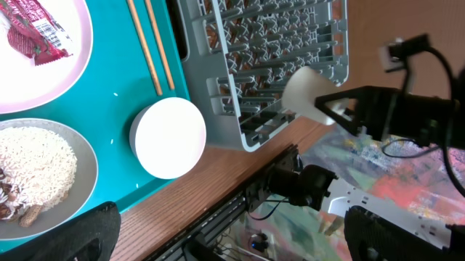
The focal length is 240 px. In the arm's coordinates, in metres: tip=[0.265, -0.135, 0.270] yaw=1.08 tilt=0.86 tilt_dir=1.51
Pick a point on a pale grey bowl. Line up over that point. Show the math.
Pale grey bowl: pixel (59, 214)
Spot straight below the gripper: (73, 138)
Error right in the image ≈ -0.019 m
Error up in the image ≈ -0.086 m
Image right, in the arm's axes = (cos(yaw), sin(yaw)) = (cos(1.08), sin(1.08)) = (0.471, 0.882)
Image up, in the arm's axes = (-sin(yaw), cos(yaw)) = (-0.882, 0.471)
Move = error right × image right + error up × image up = -0.019 × (0.471, 0.882) + (-0.086) × (-0.882, 0.471) = (0.067, -0.057) m
Goal = tip + move = (0.265, -0.135) + (0.067, -0.057) = (0.332, -0.192) m
Distance to move = √(0.067² + (-0.057)²) = 0.088 m
Lined up already (within 0.02 m)? 0.088 ≥ 0.02, so no
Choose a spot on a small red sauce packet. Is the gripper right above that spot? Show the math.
Small red sauce packet: pixel (39, 39)
Spot straight below the gripper: (73, 138)
Error right in the image ≈ -0.022 m
Error up in the image ≈ 0.105 m
Image right, in the arm's axes = (cos(yaw), sin(yaw)) = (cos(1.08), sin(1.08)) = (0.471, 0.882)
Image up, in the arm's axes = (-sin(yaw), cos(yaw)) = (-0.882, 0.471)
Move = error right × image right + error up × image up = -0.022 × (0.471, 0.882) + 0.105 × (-0.882, 0.471) = (-0.103, 0.030) m
Goal = tip + move = (0.265, -0.135) + (-0.103, 0.030) = (0.162, -0.105) m
Distance to move = √((-0.103)² + 0.030²) = 0.107 m
Lined up (within 0.02 m)? 0.107 ≥ 0.02, so no
